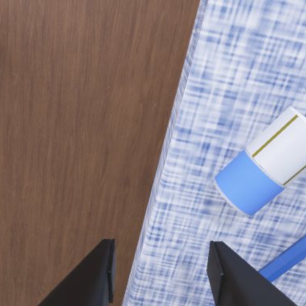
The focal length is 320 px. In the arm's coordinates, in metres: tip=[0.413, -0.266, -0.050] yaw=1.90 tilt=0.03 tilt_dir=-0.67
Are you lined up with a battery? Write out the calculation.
Battery: at (271, 162)
Where the gripper would land: (159, 191)
Gap right in the image ~ 0.048 m
Gap up in the image ~ 0.033 m
Image right, in the arm's axes = (cos(yaw), sin(yaw)) = (cos(1.90), sin(1.90)) = (-0.323, 0.946)
Image up, in the arm's axes = (-sin(yaw), cos(yaw)) = (-0.946, -0.323)
Move = gap right * image right + gap up * image up = 0.048 * (-0.323, 0.946) + 0.033 * (-0.946, -0.323) = (-0.047, 0.035) m
Goal = tip + move = (0.413, -0.266) + (-0.047, 0.035) = (0.366, -0.231) m
Length of the move = sqrt((-0.047)**2 + 0.035**2) = 0.059 m
Lined up (within 0.02 m)? 0.059 >= 0.02, so no
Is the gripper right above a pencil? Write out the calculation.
Pencil: at (299, 249)
Where the gripper would land: (159, 191)
Gap right in the image ~ 0.081 m
Gap up in the image ~ -0.030 m
Image right, in the arm's axes = (cos(yaw), sin(yaw)) = (cos(1.90), sin(1.90)) = (-0.323, 0.946)
Image up, in the arm's axes = (-sin(yaw), cos(yaw)) = (-0.946, -0.323)
Move = gap right * image right + gap up * image up = 0.081 * (-0.323, 0.946) + (-0.030) * (-0.946, -0.323) = (0.002, 0.086) m
Goal = tip + move = (0.413, -0.266) + (0.002, 0.086) = (0.415, -0.180) m
Length of the move = sqrt(0.002**2 + 0.086**2) = 0.086 m
Lined up (within 0.02 m)? 0.086 >= 0.02, so no
